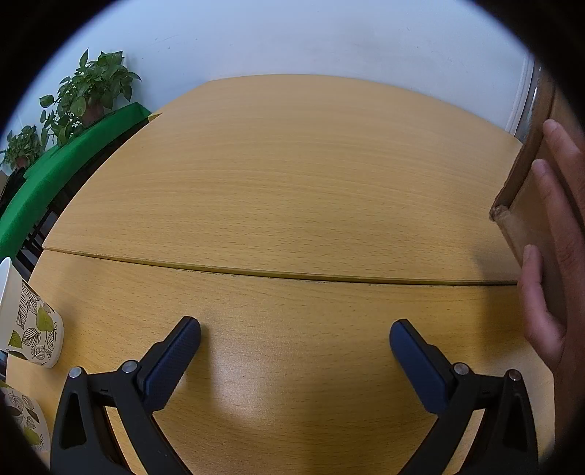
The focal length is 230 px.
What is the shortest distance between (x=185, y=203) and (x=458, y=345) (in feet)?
0.713

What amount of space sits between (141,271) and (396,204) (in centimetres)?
19.6

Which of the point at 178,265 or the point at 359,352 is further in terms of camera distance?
the point at 178,265

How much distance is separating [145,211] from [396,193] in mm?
217

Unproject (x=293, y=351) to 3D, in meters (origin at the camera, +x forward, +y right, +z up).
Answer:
(0.102, -0.001, -0.048)

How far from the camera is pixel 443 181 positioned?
7.44 inches

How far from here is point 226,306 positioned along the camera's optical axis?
0.116 m

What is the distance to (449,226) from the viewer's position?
0.491 ft

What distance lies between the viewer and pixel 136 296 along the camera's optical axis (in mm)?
118

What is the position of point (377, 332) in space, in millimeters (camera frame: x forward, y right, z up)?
(106, 43, -41)

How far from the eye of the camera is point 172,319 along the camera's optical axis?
11.0cm

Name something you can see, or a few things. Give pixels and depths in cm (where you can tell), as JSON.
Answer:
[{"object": "cardboard box", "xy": [527, 216]}, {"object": "wooden table", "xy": [285, 183], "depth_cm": 17.7}]

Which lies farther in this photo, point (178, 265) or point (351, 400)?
point (178, 265)

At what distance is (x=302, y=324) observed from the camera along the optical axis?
0.362 feet

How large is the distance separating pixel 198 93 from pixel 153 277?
0.556 meters

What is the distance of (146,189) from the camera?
183mm

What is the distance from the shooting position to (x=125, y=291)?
4.69 inches

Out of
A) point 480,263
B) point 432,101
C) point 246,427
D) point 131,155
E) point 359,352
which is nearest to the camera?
point 246,427
